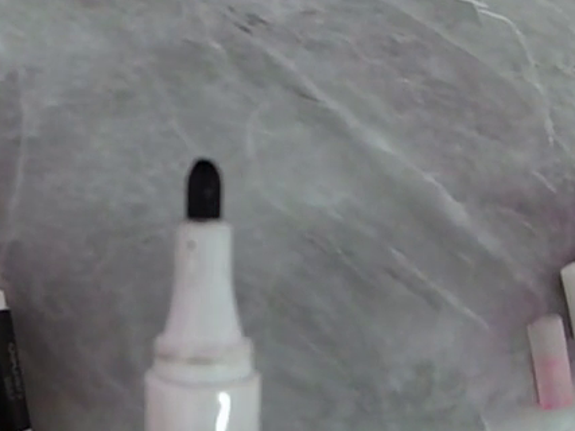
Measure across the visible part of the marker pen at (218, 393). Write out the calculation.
Real size ≈ 1.4 cm
Opposite edges: (146, 393), (259, 393)
Size in the image = 259 - 146 = 113 px
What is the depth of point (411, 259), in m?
0.182
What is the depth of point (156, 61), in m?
0.167
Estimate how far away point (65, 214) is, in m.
0.154
